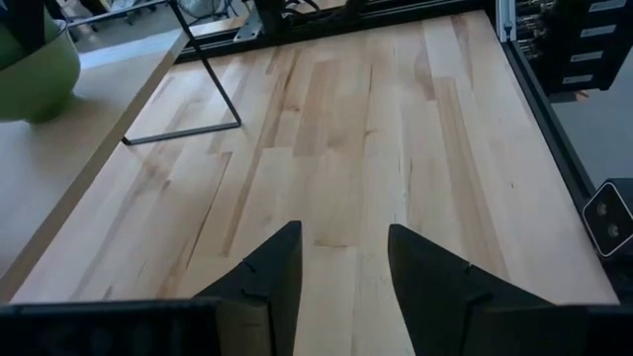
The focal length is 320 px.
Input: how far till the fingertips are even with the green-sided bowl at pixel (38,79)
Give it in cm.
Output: 17.0
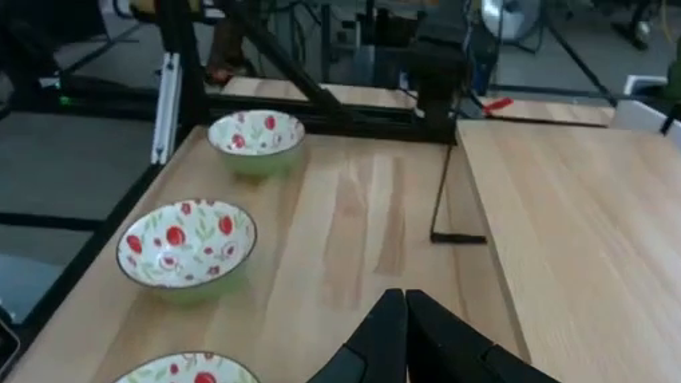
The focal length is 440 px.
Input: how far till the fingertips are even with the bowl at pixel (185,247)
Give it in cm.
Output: 31.2
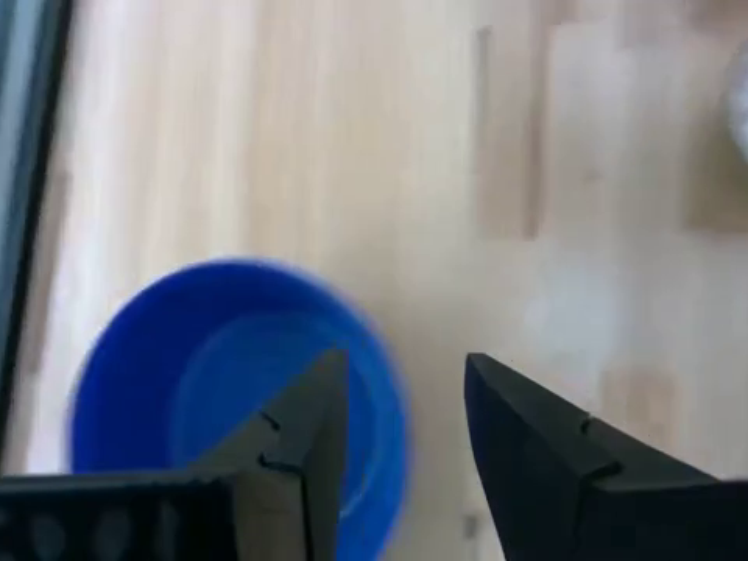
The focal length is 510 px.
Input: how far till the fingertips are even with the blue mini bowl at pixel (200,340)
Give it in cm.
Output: 9.6
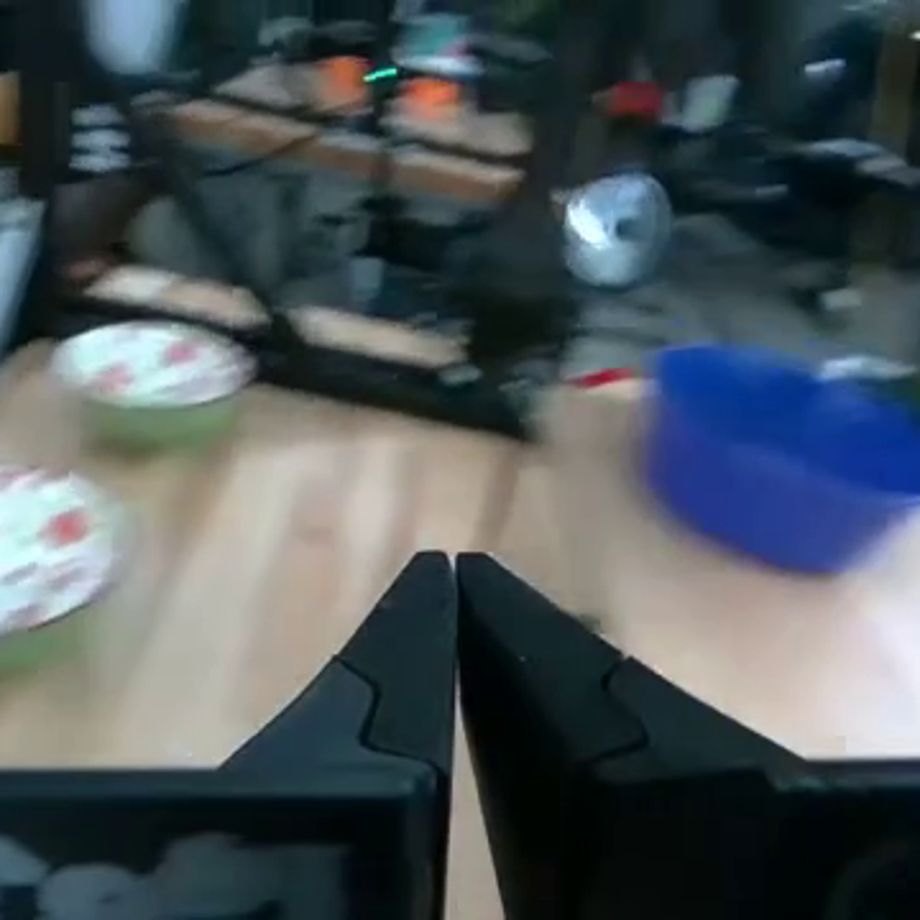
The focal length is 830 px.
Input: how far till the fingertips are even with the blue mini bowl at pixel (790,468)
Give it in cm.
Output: 16.5
